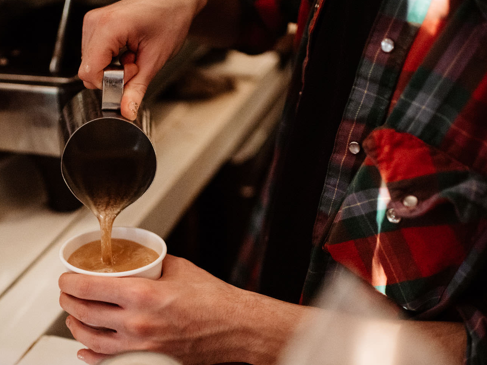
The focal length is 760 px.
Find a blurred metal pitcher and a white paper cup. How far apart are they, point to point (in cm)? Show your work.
Blurred metal pitcher: at (106, 147), depth ≈ 65.8 cm
White paper cup: at (121, 234), depth ≈ 65.9 cm
Offset in the image plane ≈ 7.7 cm
Depth offset = 65.9 − 65.8 = 0.1 cm
Straight-line distance = √(offset in the image plane² + depth offset²) = √(7.7² + 0.1²) = 7.7 cm
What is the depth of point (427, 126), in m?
0.611
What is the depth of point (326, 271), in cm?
71.6
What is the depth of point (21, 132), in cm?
81.7
